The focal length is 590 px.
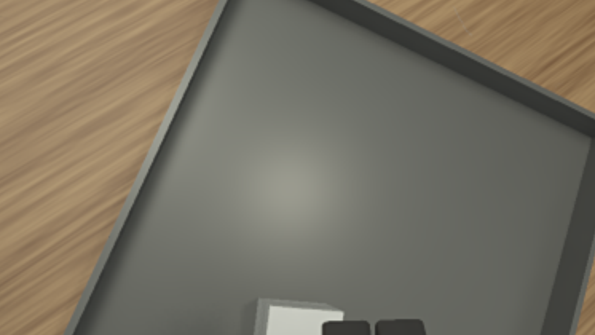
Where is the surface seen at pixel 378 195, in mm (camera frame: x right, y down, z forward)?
(34, 12, 246)

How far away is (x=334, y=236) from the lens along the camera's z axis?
240mm

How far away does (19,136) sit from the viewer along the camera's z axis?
0.222 meters

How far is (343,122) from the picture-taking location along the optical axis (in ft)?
0.807

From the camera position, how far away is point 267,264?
23.3cm

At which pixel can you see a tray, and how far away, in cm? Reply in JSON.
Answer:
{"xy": [340, 212], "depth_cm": 24.2}

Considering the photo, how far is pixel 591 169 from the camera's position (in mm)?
263

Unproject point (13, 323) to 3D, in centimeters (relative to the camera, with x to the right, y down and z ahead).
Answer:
(-9.9, 5.4, 21.6)

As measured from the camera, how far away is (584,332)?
26.3 centimetres

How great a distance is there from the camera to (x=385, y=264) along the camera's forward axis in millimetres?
243

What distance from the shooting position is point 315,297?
23.6cm
